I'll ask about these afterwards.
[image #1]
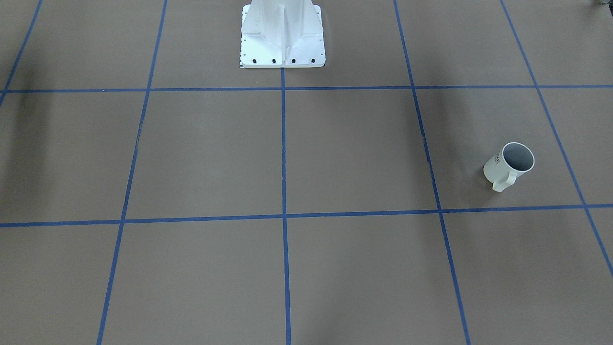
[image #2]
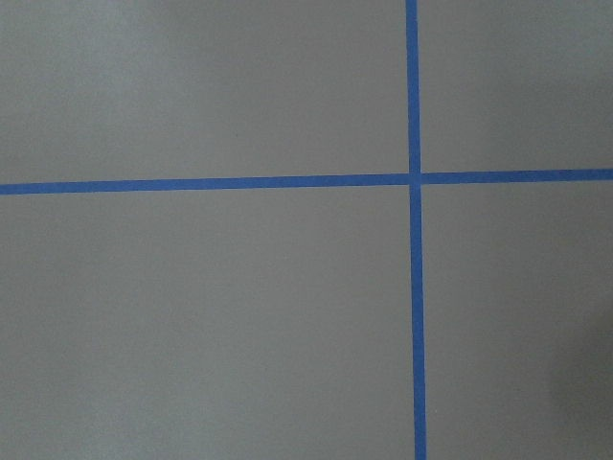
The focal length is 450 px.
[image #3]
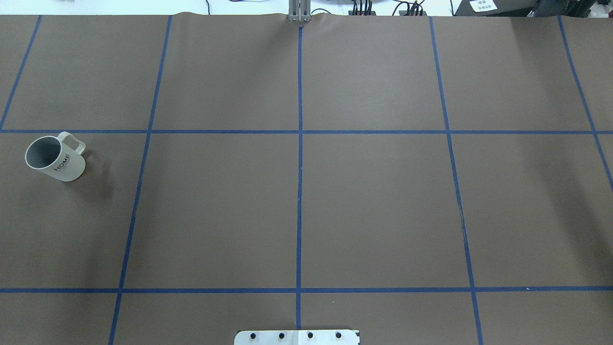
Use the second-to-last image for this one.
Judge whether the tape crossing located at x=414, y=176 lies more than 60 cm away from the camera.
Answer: no
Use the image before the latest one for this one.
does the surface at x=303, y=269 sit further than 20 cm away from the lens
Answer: yes
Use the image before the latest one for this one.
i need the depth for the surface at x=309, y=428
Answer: 39.4 cm
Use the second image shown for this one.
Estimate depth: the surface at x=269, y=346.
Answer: 39.8 cm
